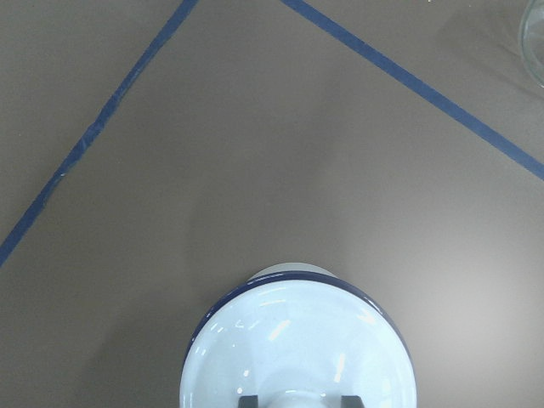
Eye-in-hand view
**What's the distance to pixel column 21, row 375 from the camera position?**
about 0.290 meters

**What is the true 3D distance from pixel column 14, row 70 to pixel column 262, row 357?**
about 0.290 meters

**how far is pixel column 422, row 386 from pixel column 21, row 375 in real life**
about 0.294 meters

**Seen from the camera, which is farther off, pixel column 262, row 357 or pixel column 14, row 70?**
pixel column 14, row 70

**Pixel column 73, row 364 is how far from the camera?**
about 0.290 meters

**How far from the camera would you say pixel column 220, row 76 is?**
about 0.300 meters

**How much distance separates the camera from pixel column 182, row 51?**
about 0.302 meters

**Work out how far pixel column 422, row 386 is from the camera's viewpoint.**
about 0.284 meters

